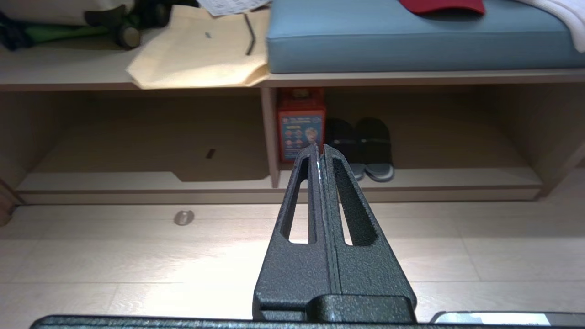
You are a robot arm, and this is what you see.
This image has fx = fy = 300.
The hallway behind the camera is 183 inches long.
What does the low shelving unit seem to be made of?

It seems to be made of wood or a wood-like board.

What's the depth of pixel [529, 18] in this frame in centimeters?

60.5cm.

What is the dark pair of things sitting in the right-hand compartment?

A pair of slippers

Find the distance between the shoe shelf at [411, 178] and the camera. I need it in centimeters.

89.7cm.

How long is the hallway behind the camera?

The hallway behind the camera is 183 inches long.

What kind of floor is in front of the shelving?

It is a pale floor that looks like wood planks.

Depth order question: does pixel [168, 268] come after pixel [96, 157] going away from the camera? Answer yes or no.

No.

